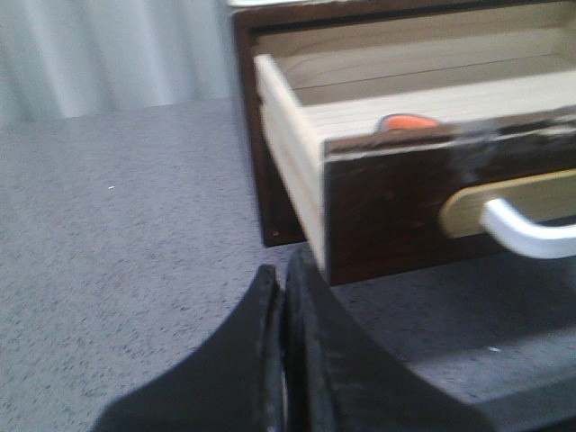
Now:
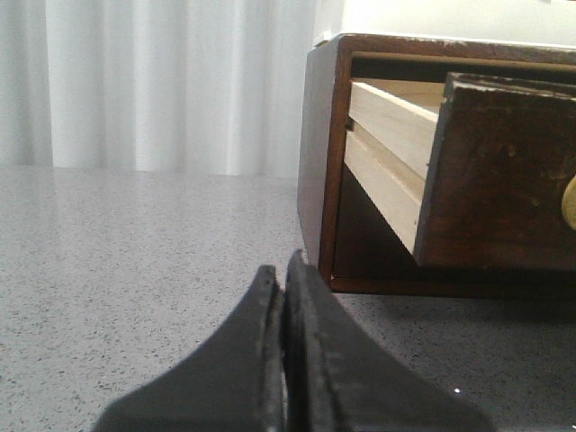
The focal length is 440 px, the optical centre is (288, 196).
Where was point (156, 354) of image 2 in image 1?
[127, 349]
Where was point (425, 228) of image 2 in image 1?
[328, 261]
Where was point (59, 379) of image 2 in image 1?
[48, 394]
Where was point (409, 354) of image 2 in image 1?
[347, 300]
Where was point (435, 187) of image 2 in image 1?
[330, 233]
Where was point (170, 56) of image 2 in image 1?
out of view
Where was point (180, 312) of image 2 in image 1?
[142, 298]
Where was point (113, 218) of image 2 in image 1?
[56, 192]
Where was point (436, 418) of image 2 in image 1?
on the gripper
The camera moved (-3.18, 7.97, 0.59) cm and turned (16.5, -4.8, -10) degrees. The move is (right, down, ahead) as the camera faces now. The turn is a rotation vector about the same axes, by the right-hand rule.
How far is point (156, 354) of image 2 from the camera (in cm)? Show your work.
Same point in image 1: (127, 349)
Lens distortion: small
With the camera's turn undone = (127, 349) rotated by (-16.5, 4.8, 10) degrees = (109, 470)
Shift in y = 470 − 354 = 116 px
Pixels from centre = 470 − 196 = 274 px
Depth = (focal length × move down − pixels from centre × move ahead) ÷ shift = (440 × 7.97 − 274 × 0.59) ÷ 116 = (3506.8 − 161.66) ÷ 116 = 3345.14 ÷ 116 = 28.8 cm
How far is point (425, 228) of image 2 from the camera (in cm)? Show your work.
Same point in image 1: (328, 261)
Lens distortion: small
With the camera's turn undone = (328, 261) rotated by (-16.5, 4.8, 10) degrees = (346, 412)
Shift in y = 412 − 228 = 184 px
Pixels from centre = 412 − 196 = 216 px
Depth = (focal length × move down − pixels from centre × move ahead) ÷ shift = (440 × 7.97 − 216 × 0.59) ÷ 184 = (3506.8 − 127.44) ÷ 184 = 3379.36 ÷ 184 = 18.4 cm
